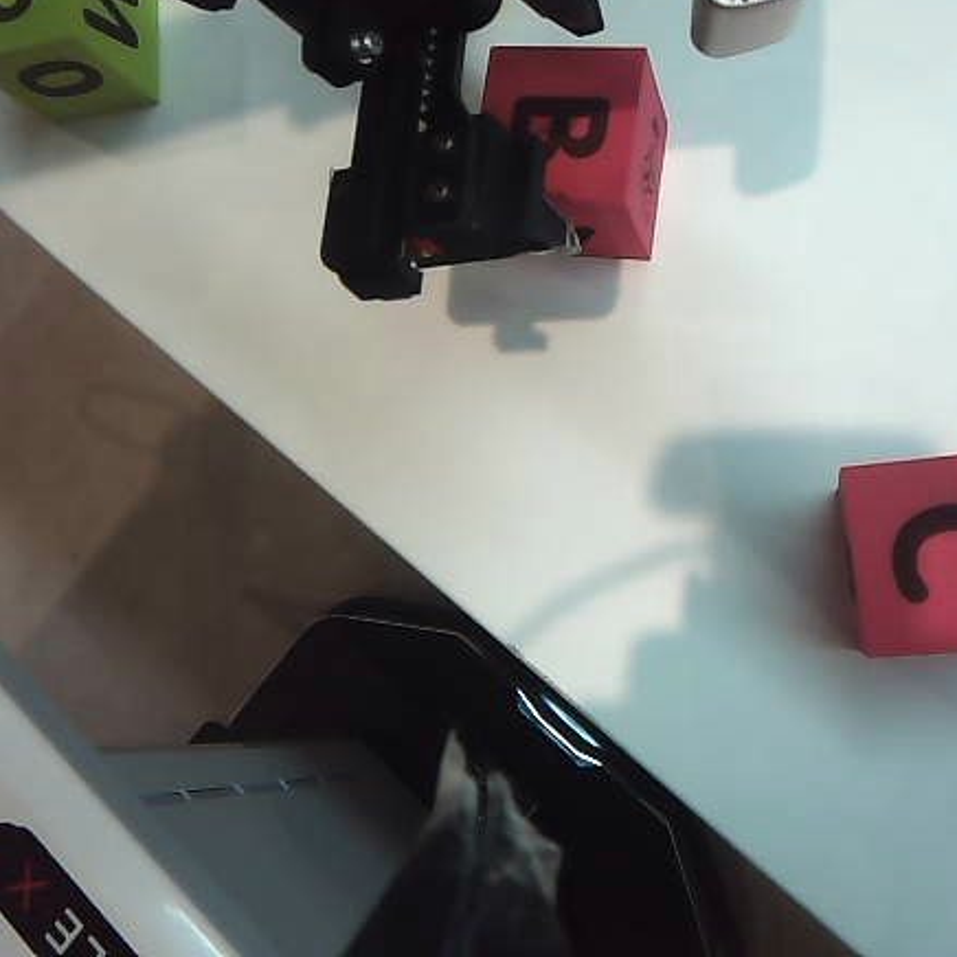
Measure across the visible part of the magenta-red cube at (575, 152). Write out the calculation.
Actual size: about 5.3 cm
Edge pixels: (575, 47), (575, 220)
Size in the image = 220 - 47 = 173 px
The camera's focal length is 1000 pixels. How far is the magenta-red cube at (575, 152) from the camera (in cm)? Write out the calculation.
Depth = focal length * actual size / size in the image = 1000 * 5.3 / 173 = 30.6 cm
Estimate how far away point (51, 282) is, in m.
1.30
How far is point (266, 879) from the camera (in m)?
0.61
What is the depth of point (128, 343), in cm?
125.5
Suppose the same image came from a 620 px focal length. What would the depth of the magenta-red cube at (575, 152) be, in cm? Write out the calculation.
Depth = focal length * actual size / size in the image = 620 * 5.3 / 173 = 19.0 cm
